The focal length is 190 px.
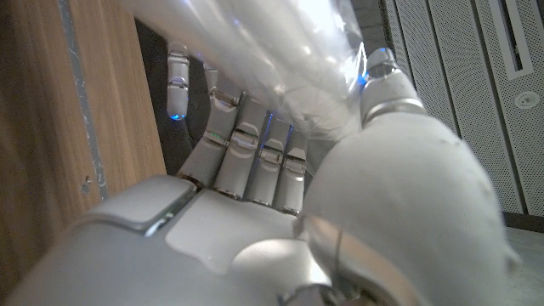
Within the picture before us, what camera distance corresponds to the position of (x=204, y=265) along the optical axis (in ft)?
0.170

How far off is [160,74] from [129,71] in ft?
0.361

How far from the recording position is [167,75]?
53.8cm

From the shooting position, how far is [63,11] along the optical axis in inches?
10.56

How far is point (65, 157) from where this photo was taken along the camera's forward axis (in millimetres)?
223

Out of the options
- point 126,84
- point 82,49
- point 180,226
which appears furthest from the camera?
point 126,84

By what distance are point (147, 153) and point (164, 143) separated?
3.91 inches

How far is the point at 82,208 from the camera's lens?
231mm

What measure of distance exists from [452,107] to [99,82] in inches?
59.88

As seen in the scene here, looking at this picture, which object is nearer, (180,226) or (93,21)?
(180,226)

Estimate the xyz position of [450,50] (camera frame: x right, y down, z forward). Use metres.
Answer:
(0.974, -0.560, 1.048)

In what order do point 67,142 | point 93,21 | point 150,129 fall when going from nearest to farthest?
1. point 67,142
2. point 93,21
3. point 150,129

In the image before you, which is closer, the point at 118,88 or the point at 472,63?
the point at 118,88

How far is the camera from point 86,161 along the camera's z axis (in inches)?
9.95

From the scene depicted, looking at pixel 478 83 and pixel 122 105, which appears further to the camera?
pixel 478 83

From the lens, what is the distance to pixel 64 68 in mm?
249

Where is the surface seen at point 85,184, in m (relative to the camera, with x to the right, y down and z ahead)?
(-0.245, 0.030, 0.243)

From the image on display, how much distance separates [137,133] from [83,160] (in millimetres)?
176

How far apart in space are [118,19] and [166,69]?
0.131m

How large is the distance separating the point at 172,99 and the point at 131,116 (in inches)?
13.13

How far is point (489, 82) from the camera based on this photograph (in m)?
0.944

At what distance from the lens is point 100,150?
285 millimetres

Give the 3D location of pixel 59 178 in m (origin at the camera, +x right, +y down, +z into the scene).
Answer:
(-0.241, 0.019, 0.211)
